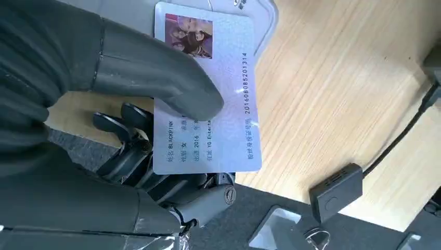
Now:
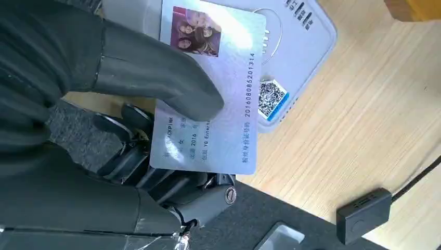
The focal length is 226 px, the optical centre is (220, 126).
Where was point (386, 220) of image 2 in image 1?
[361, 194]
